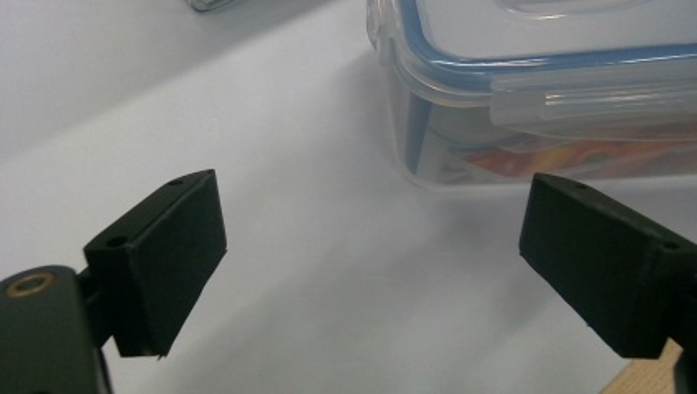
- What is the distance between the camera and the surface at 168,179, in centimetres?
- Roughly 15.9 centimetres from the viewpoint.
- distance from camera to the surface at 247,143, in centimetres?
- Depth: 16.6 centimetres.
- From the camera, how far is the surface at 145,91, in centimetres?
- The camera is 18.7 centimetres from the surface at 145,91.
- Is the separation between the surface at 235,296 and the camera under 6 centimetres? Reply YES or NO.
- NO
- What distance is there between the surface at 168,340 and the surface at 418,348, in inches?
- Approximately 3.1 inches.
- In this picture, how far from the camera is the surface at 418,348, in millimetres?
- The surface at 418,348 sits about 119 millimetres away.
